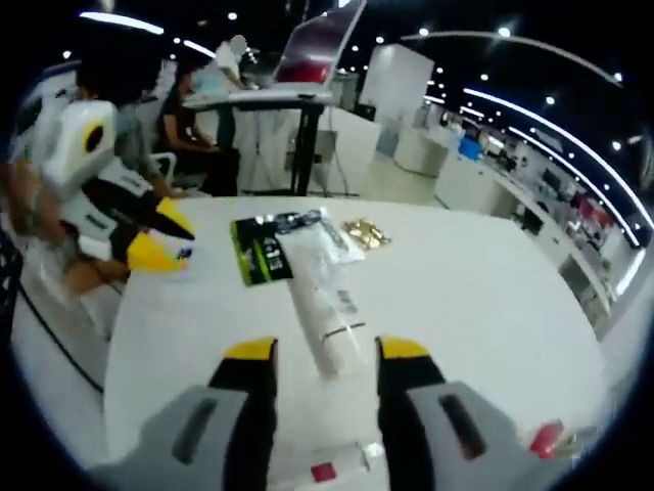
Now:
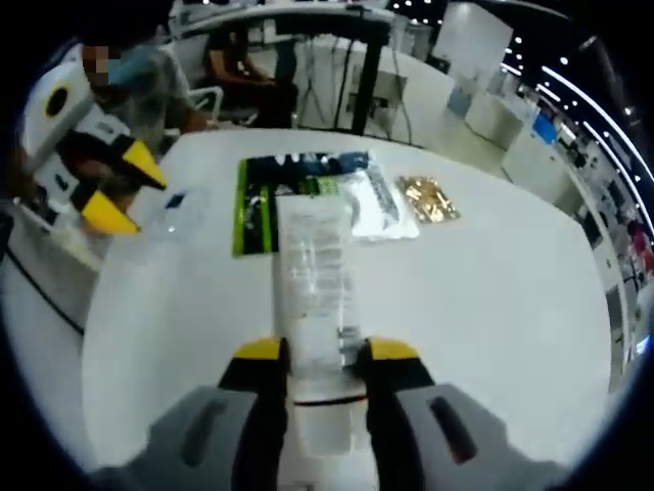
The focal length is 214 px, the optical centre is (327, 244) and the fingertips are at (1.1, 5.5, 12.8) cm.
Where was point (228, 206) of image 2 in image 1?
[229, 254]
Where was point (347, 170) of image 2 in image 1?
[308, 223]
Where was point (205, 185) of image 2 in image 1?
[206, 241]
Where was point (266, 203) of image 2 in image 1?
[259, 250]
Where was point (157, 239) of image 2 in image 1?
[173, 281]
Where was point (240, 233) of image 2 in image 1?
[245, 271]
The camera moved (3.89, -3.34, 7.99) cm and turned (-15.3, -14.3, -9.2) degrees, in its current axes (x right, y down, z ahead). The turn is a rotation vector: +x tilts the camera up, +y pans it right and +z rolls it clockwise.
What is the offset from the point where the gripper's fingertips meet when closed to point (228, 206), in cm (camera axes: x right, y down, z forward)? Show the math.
In image 1: (229, 254)
Lens distortion: small
With the camera's turn undone = (229, 254) rotated by (15.3, 14.3, 9.2) degrees = (290, 186)
Parallax in x = 290 − 228 = 62 px
Pixels from centre = 290 − 327 = -37 px
Depth = (focal length × move right − pixels from centre × move ahead) / parallax = (214 × 3.89 − (-37) × 7.99) / 62 = (832.46 − (-295.63)) / 62 = 1128.09 / 62 = 18.2 cm
Right of the camera ≈ -9.2 cm
Down from the camera ≈ -3.5 cm
From the fingertips = (right, down, depth) − fingertips = (-9.2, -3.5, 18.2) − (1.1, 5.5, 12.8) = (-10.3, -9.0, 5.4) cm
Between the fingers? no
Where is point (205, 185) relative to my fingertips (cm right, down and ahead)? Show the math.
In image 1: (206, 241)
Lens distortion: large, but it has little effect on this depth
With the camera's turn undone = (206, 241) rotated by (15.3, 14.3, 9.2) degrees = (271, 171)
Parallax in x = 271 − 205 = 66 px
Pixels from centre = 271 − 327 = -56 px
Depth = (focal length × move right − pixels from centre × move ahead) / parallax = (214 × 3.89 − (-56) × 7.99) / 66 = (832.46 − (-447.44)) / 66 = 1279.9 / 66 = 19.4 cm
Right of the camera ≈ -12.8 cm
Down from the camera ≈ -6.2 cm
From the fingertips = (right, down, depth) − fingertips = (-12.8, -6.2, 19.4) − (1.1, 5.5, 12.8) = (-13.9, -11.7, 6.6) cm
Between the fingers? no
